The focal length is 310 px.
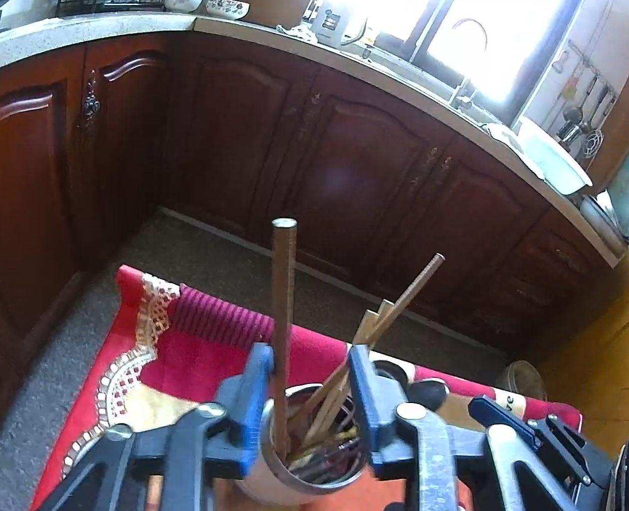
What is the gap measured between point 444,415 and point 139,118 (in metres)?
0.953

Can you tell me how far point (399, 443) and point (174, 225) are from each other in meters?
1.173

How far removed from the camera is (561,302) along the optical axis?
3.190 ft

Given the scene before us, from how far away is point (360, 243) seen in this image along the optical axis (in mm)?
1036

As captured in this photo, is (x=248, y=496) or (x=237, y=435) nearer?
(x=237, y=435)

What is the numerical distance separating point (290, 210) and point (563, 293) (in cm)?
112.3

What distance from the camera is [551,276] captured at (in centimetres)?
91.9

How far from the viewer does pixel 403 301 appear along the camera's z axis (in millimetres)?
206

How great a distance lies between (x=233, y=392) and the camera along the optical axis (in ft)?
0.285

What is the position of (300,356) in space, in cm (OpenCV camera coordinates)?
(-1.4, 10.7, 31.7)

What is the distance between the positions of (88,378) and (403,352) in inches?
41.09

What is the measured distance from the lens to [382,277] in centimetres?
110.6

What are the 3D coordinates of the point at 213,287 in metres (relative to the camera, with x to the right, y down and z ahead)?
(-0.334, 0.103, 0.979)

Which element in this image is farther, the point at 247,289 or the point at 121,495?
the point at 247,289

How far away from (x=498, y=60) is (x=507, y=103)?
208 millimetres

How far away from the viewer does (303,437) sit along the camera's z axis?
0.691ft

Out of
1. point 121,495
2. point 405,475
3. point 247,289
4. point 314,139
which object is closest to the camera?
point 121,495

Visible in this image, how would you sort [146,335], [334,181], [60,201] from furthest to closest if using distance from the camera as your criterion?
[334,181] > [60,201] > [146,335]

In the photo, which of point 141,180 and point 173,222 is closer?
point 141,180

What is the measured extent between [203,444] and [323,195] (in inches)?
36.15

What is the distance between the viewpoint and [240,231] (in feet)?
3.611

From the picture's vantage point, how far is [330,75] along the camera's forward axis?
716mm

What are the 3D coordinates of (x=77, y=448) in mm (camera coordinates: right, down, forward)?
(-232, 182, 189)
